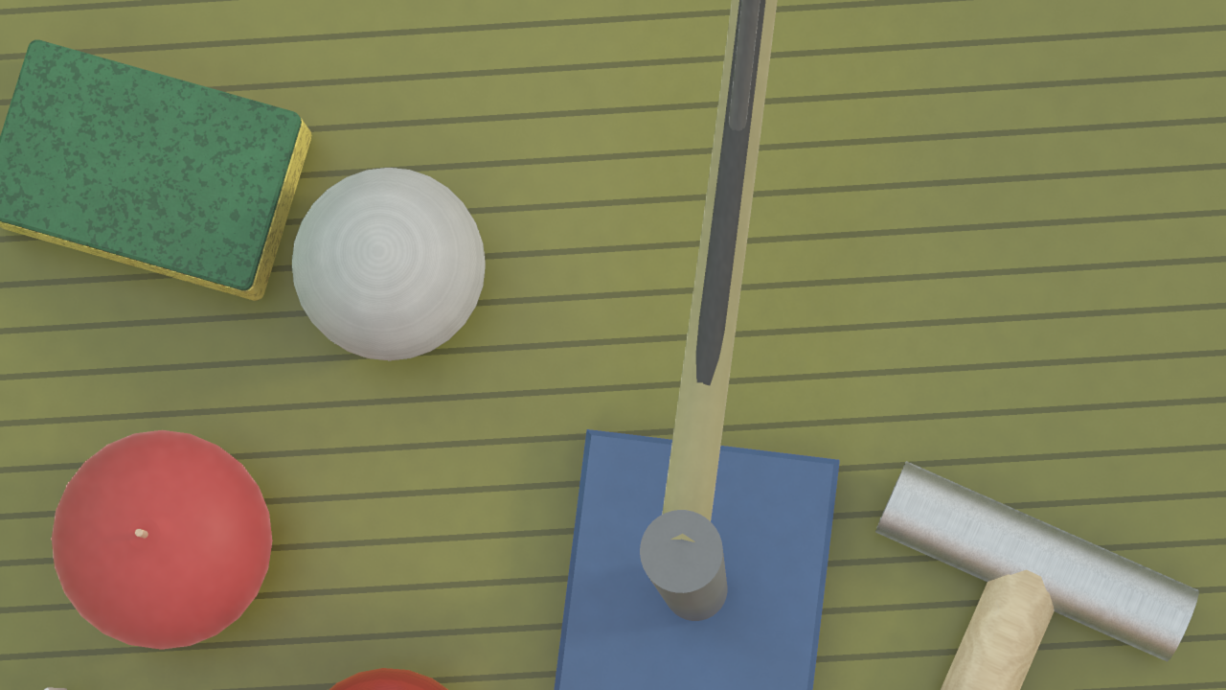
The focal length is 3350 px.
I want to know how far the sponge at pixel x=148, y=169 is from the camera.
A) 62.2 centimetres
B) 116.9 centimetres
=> B)
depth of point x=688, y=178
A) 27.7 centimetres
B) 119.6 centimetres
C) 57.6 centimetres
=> B)
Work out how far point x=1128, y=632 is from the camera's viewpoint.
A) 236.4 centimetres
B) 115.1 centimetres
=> B)
